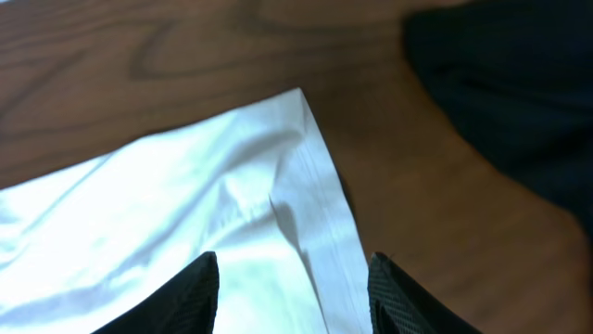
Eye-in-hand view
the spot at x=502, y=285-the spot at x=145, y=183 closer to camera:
The spot at x=502, y=285
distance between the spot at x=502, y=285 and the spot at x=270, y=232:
15.5 cm
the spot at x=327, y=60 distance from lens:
21.5 cm
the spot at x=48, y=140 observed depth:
23.2 cm
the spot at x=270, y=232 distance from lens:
21.0 cm
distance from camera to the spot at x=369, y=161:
20.7 cm
